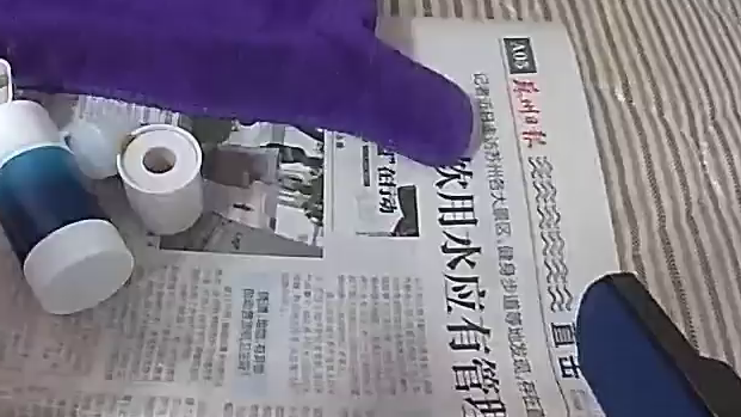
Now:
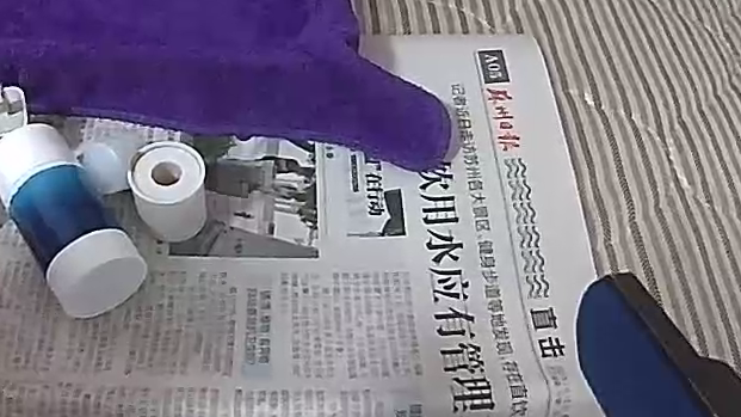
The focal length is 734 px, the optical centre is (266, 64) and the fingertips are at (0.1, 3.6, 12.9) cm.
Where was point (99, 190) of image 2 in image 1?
[86, 175]
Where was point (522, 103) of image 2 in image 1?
[549, 96]
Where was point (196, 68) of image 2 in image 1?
[198, 47]
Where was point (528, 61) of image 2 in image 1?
[556, 51]
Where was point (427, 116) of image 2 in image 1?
[447, 106]
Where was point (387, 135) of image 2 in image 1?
[402, 126]
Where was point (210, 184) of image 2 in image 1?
[208, 172]
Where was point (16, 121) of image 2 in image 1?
[0, 96]
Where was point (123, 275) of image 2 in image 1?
[107, 270]
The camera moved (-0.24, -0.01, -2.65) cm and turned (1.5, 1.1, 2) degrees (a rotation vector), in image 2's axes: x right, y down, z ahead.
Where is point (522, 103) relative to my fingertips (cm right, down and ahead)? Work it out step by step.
Match in image 1: (549, 96)
Lens distortion: too large to triangulate
Depth by eye ≈ 33.0 cm
Right of the camera ≈ 12.0 cm
Down from the camera ≈ 1.8 cm
From the fingertips = (right, down, depth) − fingertips = (12.0, 1.8, 33.0) − (0.1, 3.6, 12.9) = (11.9, -1.8, 20.1) cm
Is that point where the fingertips would close? no
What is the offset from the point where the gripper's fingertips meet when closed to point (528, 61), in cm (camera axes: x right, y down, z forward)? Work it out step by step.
Match in image 1: (556, 51)
Lens distortion: too large to triangulate
Depth by eye ≈ 34.5 cm
Right of the camera ≈ 12.8 cm
Down from the camera ≈ -0.1 cm
From the fingertips = (right, down, depth) − fingertips = (12.8, -0.1, 34.5) − (0.1, 3.6, 12.9) = (12.7, -3.7, 21.6) cm
Is that point where the fingertips would close? no
